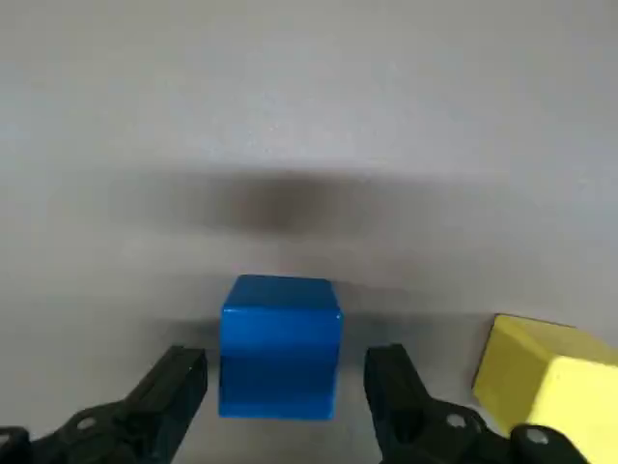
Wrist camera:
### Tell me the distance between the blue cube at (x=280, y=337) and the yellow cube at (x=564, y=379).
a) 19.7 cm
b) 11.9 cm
b) 11.9 cm

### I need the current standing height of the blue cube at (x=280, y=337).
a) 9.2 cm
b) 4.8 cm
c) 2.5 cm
b) 4.8 cm

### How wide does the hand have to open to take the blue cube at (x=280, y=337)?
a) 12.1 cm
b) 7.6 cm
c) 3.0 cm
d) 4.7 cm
d) 4.7 cm

